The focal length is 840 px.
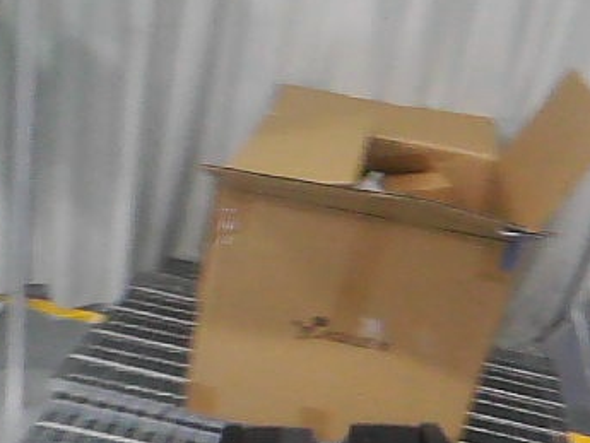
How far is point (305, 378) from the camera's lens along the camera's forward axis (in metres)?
1.420

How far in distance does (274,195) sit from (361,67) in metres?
0.661

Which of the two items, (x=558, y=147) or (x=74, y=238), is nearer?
(x=558, y=147)

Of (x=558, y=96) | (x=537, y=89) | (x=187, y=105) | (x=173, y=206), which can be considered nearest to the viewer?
(x=558, y=96)

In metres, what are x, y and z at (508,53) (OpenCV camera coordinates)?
(0.448, -0.351, 1.774)

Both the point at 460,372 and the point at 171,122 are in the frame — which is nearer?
the point at 460,372

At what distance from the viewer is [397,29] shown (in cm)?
180.6

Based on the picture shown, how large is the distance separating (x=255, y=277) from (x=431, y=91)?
716mm

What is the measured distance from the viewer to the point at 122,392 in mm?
1537

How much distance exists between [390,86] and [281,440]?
5.852ft

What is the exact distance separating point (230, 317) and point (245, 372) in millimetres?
108

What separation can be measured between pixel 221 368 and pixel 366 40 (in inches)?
31.57

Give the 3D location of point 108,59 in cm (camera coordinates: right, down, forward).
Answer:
(-39.6, -34.6, 184.4)

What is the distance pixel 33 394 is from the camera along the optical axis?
177.2 centimetres

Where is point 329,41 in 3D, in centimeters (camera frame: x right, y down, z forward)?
(7.5, -38.8, 184.4)

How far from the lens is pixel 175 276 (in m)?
2.054

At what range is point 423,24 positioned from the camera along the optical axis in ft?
5.849

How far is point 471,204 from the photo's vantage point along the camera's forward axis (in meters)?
1.693

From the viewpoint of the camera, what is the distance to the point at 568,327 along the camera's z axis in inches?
75.17

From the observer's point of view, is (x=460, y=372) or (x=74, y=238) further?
(x=74, y=238)

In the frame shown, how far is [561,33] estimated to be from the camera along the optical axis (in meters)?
1.673

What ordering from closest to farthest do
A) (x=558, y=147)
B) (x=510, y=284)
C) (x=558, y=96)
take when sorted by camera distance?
(x=510, y=284), (x=558, y=147), (x=558, y=96)

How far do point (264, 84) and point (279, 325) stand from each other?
27.75 inches
